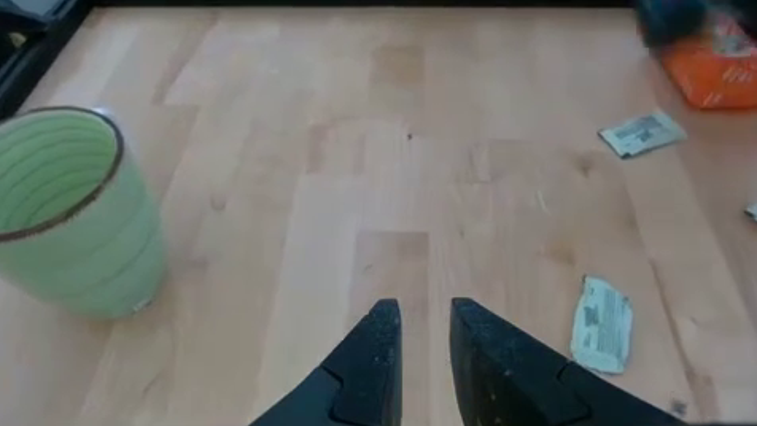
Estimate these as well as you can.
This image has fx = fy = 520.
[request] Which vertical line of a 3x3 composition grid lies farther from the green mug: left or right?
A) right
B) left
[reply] A) right
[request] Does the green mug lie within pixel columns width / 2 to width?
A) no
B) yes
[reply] A) no
